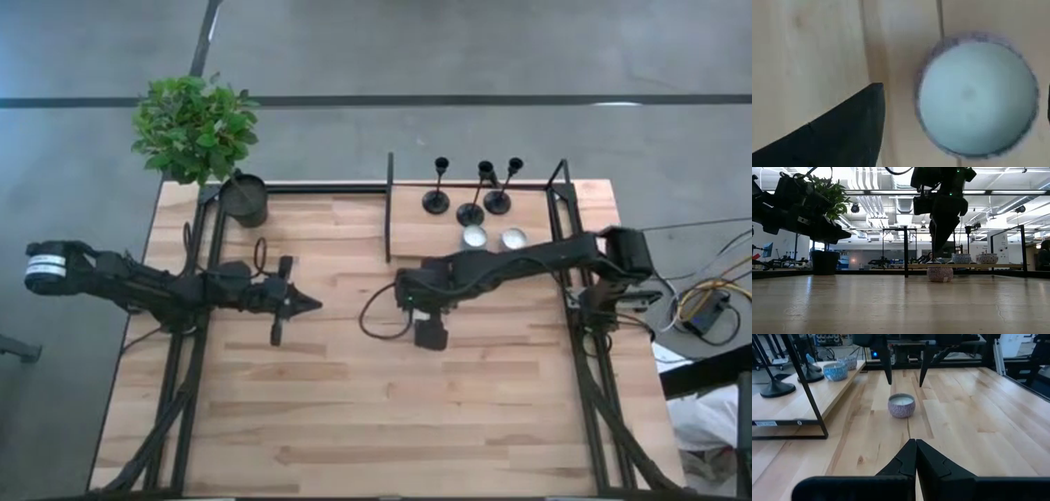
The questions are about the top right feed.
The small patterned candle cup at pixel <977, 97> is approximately 2.3 in in width.
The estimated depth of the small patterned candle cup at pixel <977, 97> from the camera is 6.0 in.
